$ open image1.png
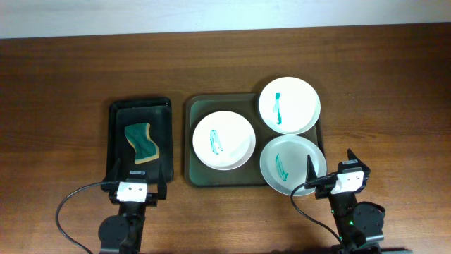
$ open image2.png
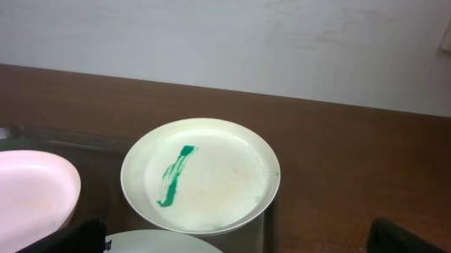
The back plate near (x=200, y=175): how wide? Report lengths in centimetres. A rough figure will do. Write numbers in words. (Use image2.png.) Nineteen centimetres
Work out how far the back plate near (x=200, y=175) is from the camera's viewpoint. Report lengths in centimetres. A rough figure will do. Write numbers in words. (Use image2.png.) Thirty-five centimetres
